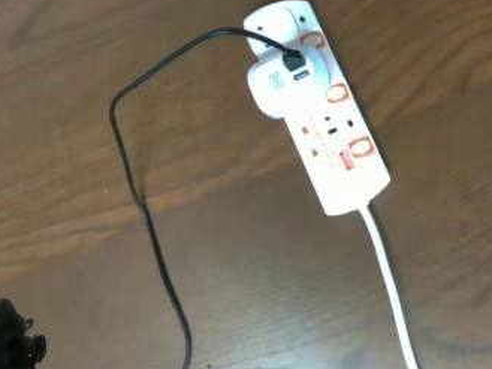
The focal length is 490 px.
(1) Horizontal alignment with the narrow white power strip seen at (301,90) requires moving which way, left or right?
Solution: That's right.
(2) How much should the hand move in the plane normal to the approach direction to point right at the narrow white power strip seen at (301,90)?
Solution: To line the gripper up with the narrow white power strip seen at (301,90) in its own frame, it should move 4.1 centimetres right and 5.7 centimetres down.
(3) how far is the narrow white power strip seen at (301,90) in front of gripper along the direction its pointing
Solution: The narrow white power strip seen at (301,90) is 32.9 centimetres ahead.
